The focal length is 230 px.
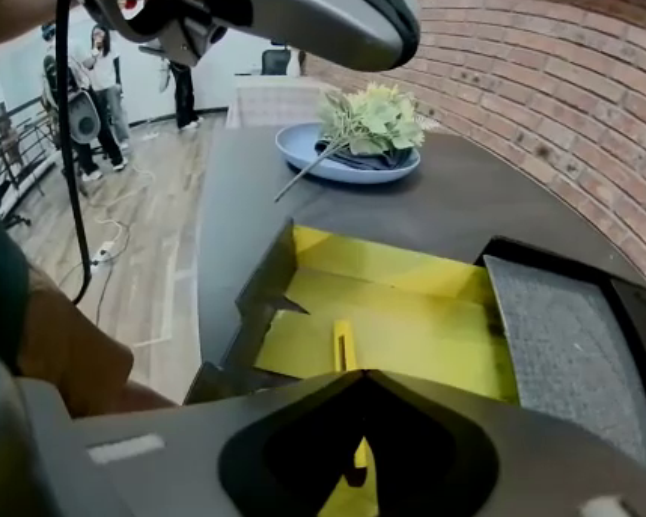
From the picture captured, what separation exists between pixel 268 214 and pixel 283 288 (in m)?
0.12

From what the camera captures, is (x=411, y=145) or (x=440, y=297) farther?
(x=411, y=145)

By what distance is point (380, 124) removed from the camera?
13.34 inches

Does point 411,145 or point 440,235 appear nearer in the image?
point 440,235

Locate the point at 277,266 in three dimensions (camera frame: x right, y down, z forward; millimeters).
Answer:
(-35, 6, 178)

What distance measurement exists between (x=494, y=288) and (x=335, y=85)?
213.2cm

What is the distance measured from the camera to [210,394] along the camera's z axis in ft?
0.35

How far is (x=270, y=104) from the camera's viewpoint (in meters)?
1.23

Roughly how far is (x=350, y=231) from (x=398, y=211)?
8.7cm

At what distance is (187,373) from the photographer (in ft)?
2.91

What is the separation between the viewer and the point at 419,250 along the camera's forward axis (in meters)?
0.25

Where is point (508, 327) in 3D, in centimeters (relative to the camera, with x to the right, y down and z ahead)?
(11.3, 4.4, 10.9)

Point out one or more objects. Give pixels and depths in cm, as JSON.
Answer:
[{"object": "box", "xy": [417, 327], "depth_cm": 17.4}]

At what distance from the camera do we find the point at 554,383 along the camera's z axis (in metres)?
0.08

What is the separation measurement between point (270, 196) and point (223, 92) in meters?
4.72

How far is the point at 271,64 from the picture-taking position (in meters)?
2.58

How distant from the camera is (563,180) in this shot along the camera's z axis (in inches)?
16.26

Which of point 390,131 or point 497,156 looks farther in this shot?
point 497,156
